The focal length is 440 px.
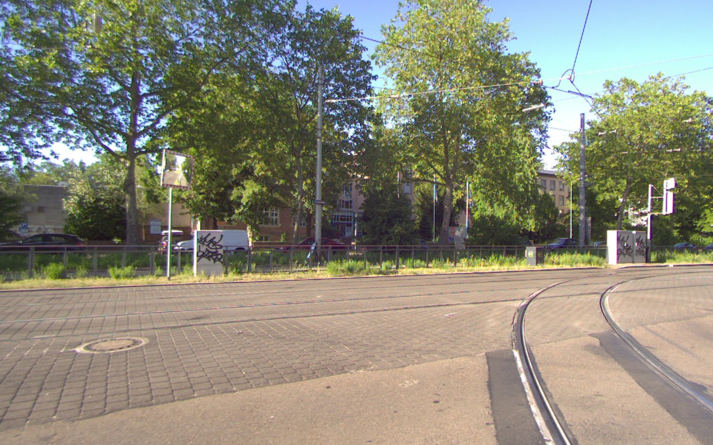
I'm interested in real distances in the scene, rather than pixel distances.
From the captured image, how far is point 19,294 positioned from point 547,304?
1006 centimetres

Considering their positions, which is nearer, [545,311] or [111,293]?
[545,311]

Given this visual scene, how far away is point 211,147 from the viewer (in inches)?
1142

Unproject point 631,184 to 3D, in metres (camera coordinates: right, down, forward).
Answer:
(26.24, -3.44, 41.28)

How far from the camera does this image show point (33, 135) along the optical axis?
756 inches

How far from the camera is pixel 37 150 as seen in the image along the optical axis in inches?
746

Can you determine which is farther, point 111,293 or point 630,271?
point 630,271

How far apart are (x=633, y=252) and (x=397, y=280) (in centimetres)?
1821

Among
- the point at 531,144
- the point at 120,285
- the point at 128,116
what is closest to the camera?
the point at 120,285

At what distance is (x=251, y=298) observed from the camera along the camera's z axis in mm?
8802

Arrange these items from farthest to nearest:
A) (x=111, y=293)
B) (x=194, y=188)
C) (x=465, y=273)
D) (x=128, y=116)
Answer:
(x=194, y=188), (x=128, y=116), (x=465, y=273), (x=111, y=293)

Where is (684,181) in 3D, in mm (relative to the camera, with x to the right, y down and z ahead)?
(32312, -3865, 42578)

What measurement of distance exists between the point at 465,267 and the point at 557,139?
3268 cm

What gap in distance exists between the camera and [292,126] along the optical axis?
81.3 feet

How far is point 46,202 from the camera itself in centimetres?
5167

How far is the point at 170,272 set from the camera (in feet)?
41.5

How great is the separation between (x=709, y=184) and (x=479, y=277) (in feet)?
171

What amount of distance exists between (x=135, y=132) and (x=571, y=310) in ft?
81.1

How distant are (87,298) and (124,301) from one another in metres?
0.85

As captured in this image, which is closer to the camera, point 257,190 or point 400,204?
point 400,204

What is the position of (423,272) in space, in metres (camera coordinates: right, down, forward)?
(2.20, 1.59, 14.43)

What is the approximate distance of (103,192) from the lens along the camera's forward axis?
119 feet

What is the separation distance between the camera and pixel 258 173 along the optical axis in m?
41.1
